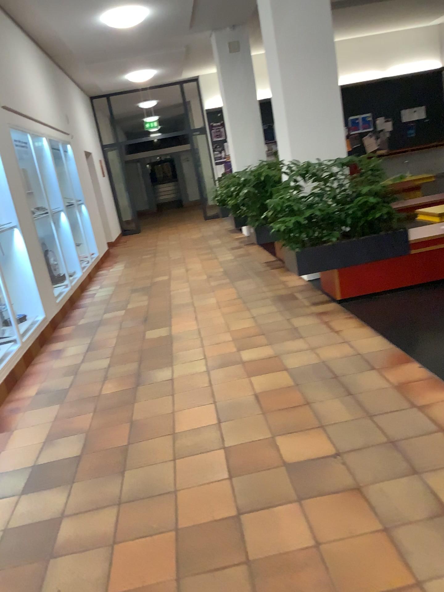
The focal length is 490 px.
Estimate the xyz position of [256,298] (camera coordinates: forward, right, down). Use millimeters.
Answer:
(4848, 352, 87)

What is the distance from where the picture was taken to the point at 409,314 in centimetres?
377

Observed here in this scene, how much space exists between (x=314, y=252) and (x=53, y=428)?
8.11ft

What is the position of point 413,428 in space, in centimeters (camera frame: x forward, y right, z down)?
(232, 91, 65)

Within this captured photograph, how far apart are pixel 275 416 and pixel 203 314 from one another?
2123 mm

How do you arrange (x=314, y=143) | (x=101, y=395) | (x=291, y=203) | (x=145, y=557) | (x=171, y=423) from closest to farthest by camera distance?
(x=145, y=557) < (x=171, y=423) < (x=101, y=395) < (x=291, y=203) < (x=314, y=143)

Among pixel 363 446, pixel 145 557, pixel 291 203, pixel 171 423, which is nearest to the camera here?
pixel 145 557

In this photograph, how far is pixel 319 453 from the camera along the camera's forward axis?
2.26 meters

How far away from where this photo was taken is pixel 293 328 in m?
3.91

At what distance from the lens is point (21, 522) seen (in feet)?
7.15

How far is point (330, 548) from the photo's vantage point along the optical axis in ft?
5.65

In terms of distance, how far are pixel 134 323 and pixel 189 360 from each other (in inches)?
52.3

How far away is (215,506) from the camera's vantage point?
2047 mm

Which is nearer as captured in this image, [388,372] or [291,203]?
[388,372]

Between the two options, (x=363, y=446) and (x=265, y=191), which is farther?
(x=265, y=191)

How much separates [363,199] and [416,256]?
695 millimetres

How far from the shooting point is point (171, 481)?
2271 mm

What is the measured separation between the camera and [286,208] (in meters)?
4.31

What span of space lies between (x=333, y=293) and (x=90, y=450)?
2.53 m

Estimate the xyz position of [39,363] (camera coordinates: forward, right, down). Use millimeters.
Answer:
(4188, -1543, 625)

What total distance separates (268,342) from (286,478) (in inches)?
65.1

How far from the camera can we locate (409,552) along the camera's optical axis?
165 cm

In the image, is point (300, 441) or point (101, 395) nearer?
point (300, 441)
